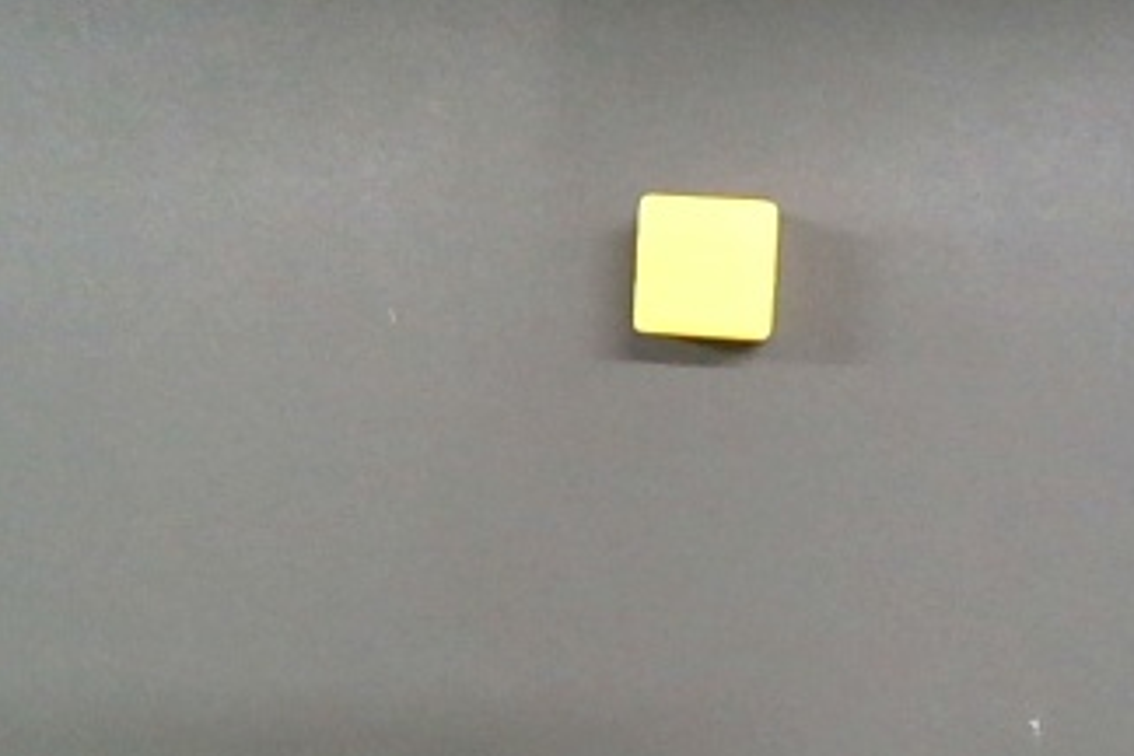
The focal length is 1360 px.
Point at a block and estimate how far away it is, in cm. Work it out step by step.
Location: (708, 267)
Endpoints: (703, 337), (709, 197)
Apparent span = sqrt((709 - 703)**2 + (337 - 197)**2) = 140 px
Physical span ~ 5.0 cm
Depth = focal length * physical span / apparent span = 1360 * 5.0 / 140 = 48.6 cm
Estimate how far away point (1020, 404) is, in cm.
54.3
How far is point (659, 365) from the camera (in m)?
0.548
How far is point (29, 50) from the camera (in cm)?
54.5
